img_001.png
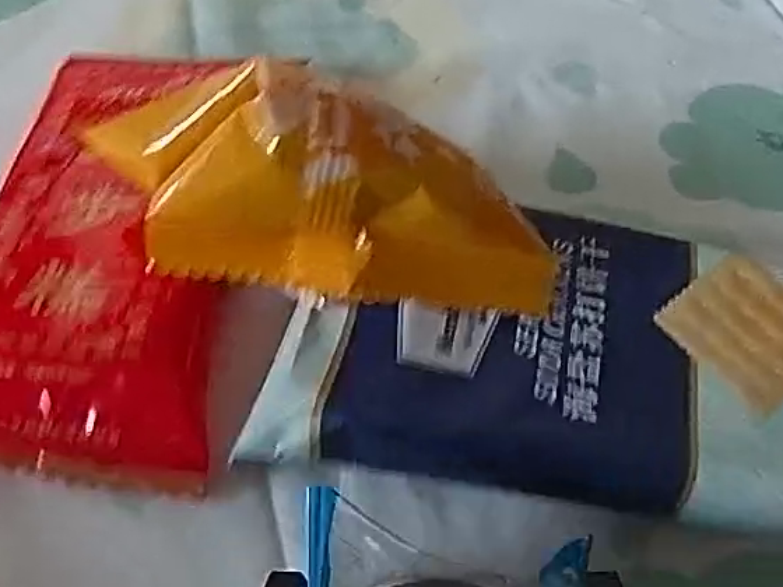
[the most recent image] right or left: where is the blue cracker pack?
right
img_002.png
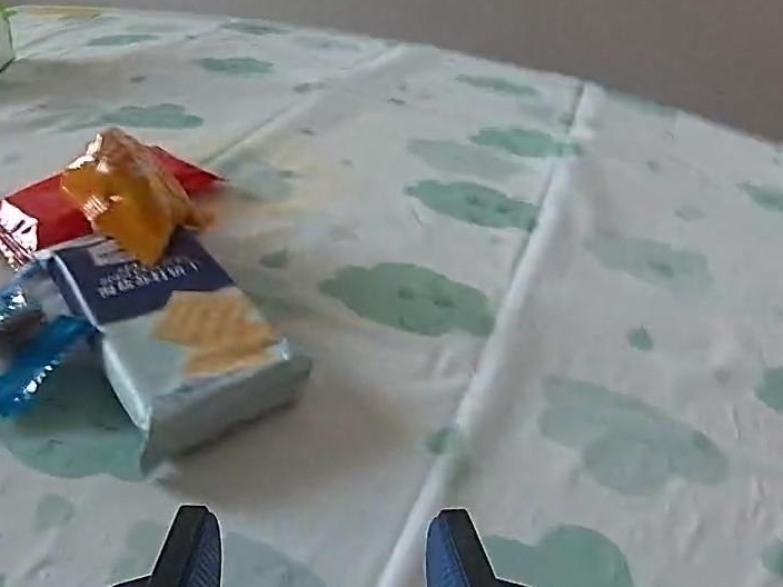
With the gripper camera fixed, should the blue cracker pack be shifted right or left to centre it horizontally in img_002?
right
